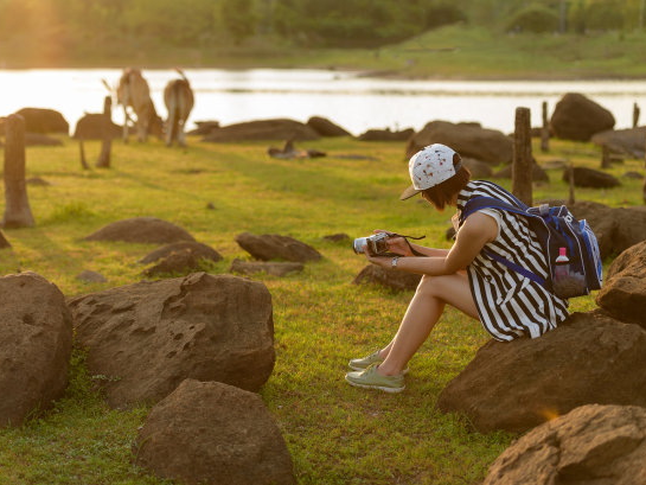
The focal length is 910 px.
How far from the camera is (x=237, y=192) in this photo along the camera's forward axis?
68.1 feet

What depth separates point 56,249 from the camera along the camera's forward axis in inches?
536

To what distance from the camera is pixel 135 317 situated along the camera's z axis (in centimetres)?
714

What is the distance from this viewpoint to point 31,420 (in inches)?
248

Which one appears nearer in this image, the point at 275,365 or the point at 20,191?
the point at 275,365

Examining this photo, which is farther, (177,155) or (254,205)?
(177,155)

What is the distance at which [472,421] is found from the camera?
640 centimetres

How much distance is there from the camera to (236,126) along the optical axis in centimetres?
3565

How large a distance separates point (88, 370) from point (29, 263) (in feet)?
19.5

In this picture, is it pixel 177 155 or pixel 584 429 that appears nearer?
pixel 584 429

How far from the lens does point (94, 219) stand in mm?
16590

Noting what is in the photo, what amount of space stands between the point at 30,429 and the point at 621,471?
3921 millimetres

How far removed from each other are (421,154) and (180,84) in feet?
87.3

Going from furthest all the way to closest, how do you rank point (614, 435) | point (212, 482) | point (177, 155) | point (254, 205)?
point (177, 155)
point (254, 205)
point (212, 482)
point (614, 435)

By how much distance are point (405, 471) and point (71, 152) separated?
2574cm

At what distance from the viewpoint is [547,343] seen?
6.19 metres

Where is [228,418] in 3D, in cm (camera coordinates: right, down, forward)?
(-60, 110, 571)

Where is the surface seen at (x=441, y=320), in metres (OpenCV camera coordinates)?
(1.20, 0.79, 9.24)

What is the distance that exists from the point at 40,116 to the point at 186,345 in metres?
33.5

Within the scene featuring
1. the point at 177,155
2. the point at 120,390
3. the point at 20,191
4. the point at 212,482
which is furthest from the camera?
the point at 177,155

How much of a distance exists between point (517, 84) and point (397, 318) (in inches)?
2674

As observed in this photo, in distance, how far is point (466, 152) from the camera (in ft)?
85.3

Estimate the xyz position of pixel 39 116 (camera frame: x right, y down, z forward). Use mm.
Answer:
(-11815, -5241, 37763)
